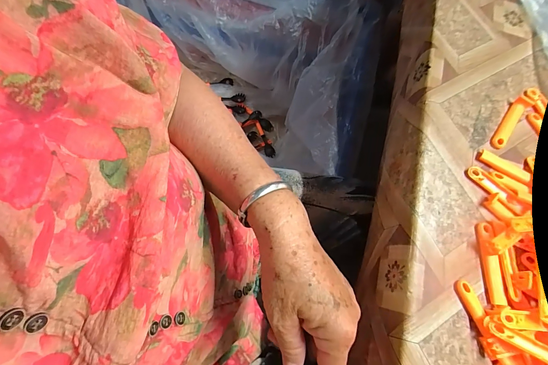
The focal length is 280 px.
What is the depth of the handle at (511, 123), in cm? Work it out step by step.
Opposite edges: (523, 102), (492, 148)
True span ≈ 6.5 cm
Span in the image = √((523 - 492)² + (148 - 102)²) = 55 px
Distance from the camera = focal length × true span / span in the image = 280 × 6.5 / 55 = 33.1 cm
